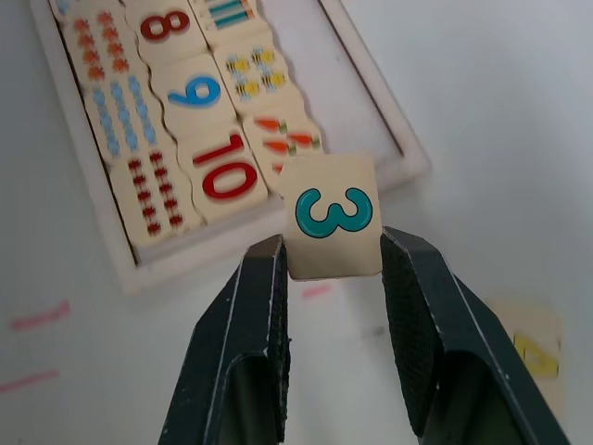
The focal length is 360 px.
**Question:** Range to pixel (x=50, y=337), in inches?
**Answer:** 5.2in

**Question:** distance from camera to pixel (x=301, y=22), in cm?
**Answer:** 16.2cm

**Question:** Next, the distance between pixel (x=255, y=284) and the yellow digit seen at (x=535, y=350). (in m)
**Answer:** 0.120m

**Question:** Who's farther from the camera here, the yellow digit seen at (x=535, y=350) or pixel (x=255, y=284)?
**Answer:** the yellow digit seen at (x=535, y=350)

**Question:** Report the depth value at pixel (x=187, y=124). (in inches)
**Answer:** 5.8in

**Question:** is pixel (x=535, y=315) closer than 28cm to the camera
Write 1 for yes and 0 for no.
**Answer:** 1

